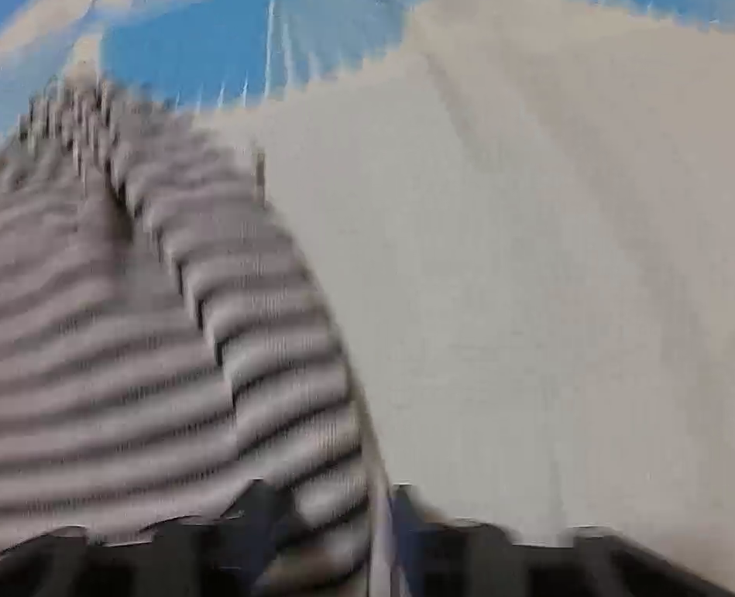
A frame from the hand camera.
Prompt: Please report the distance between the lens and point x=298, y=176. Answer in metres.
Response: 0.264 metres

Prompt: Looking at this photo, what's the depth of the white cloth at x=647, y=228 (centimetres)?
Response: 22.5 centimetres

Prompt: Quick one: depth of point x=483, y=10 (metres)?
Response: 0.305 metres

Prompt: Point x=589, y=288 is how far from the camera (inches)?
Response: 8.5 inches

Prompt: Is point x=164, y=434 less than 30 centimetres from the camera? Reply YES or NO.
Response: YES

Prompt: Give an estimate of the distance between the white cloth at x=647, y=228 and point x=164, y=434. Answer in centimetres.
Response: 20.2 centimetres

